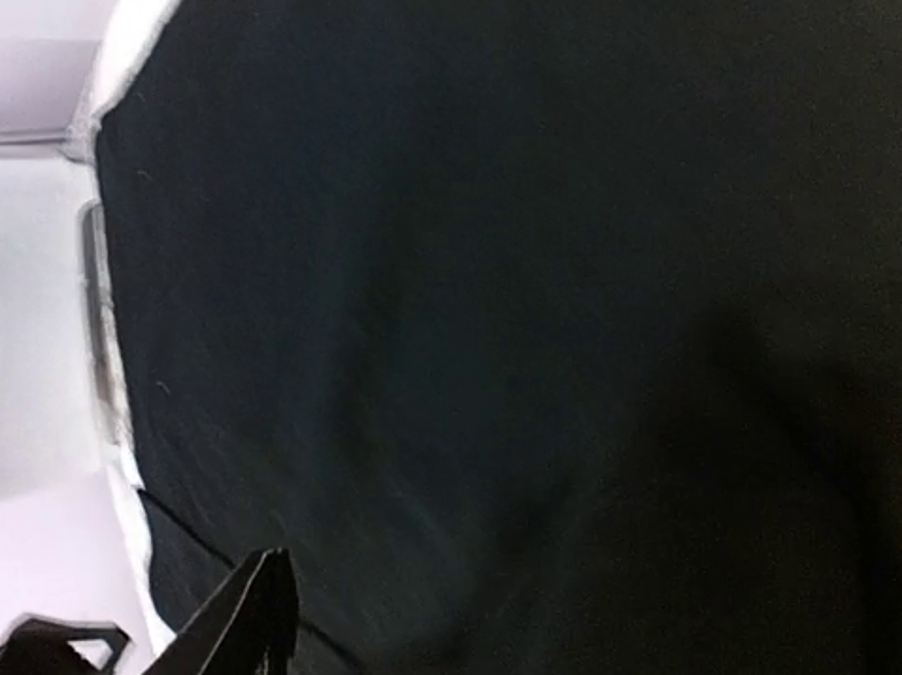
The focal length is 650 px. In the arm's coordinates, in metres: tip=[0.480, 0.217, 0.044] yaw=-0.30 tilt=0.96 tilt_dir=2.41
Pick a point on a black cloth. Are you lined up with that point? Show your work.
Black cloth: at (574, 166)
Where the gripper would land if lowered straight down: (564, 521)
Offset right in the picture: about -0.001 m
Offset up in the picture: about 0.064 m
Picture right, in the arm's axes = (cos(yaw), sin(yaw)) = (cos(-0.30), sin(-0.30)) = (0.955, -0.296)
Picture up, in the arm's axes = (-sin(yaw), cos(yaw)) = (0.296, 0.955)
Move = offset right * picture right + offset up * picture up = -0.001 * (0.955, -0.296) + 0.064 * (0.296, 0.955) = (0.018, 0.061) m
Goal = tip + move = (0.480, 0.217) + (0.018, 0.061) = (0.498, 0.278) m
Length of the move = sqrt(0.018^2 + 0.061^2) = 0.064 m
Lined up (within 0.02 m)? 0.064 >= 0.02, so no
